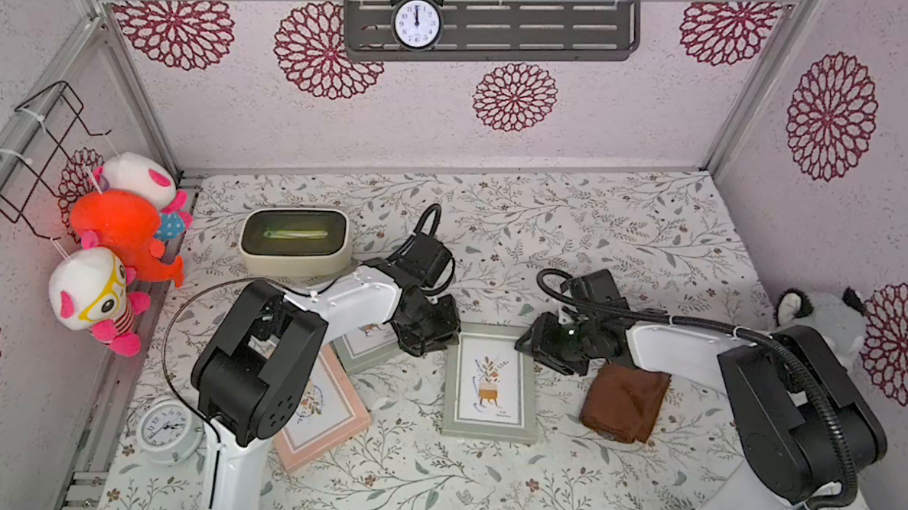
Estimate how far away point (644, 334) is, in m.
0.67
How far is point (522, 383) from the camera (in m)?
0.92
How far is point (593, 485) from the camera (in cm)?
83.6
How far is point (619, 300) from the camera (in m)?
0.78
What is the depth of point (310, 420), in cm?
88.2
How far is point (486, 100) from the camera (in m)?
1.16
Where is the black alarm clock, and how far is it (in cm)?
(416, 19), 91.3 cm
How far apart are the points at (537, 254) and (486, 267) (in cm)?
10.5
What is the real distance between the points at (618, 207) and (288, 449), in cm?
79.1
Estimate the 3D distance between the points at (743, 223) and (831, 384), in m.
0.75
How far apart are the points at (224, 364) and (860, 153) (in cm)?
95.7
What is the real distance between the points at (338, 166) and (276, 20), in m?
0.35
